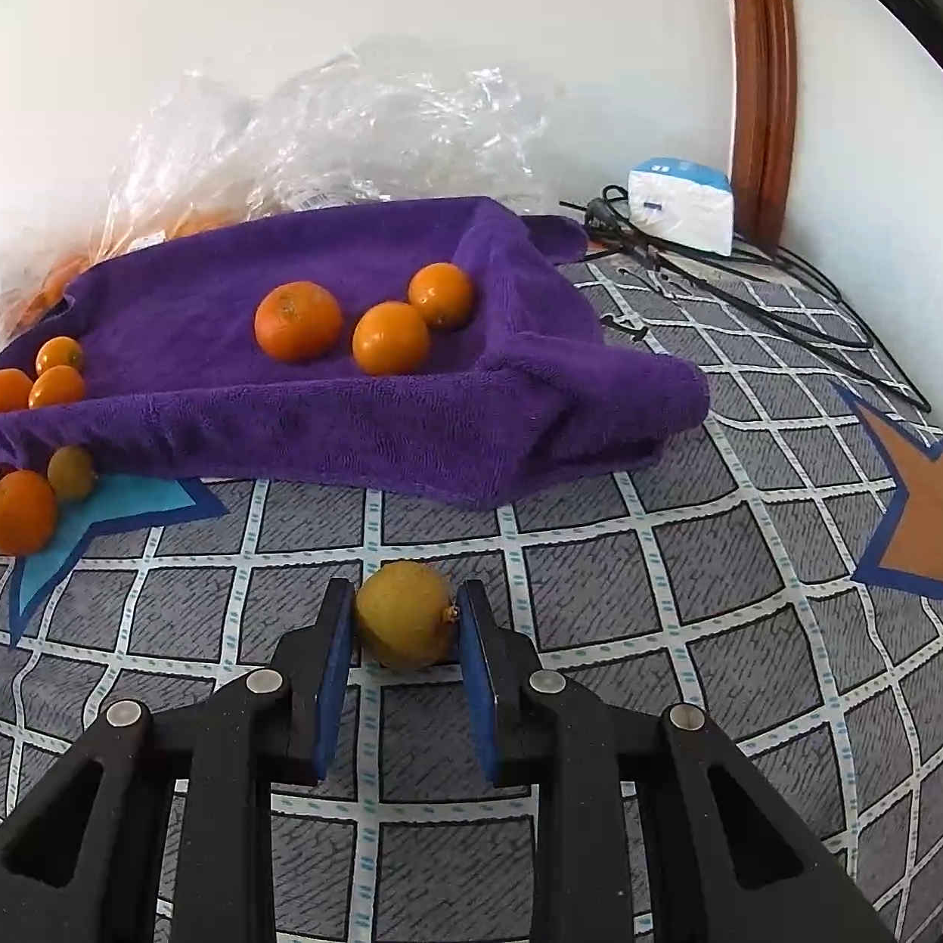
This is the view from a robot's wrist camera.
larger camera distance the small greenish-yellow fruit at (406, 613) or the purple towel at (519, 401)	the purple towel
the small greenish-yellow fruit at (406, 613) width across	2.3 cm
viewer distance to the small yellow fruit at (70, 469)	16.3 cm
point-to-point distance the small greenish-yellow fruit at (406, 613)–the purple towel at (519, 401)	6.8 cm
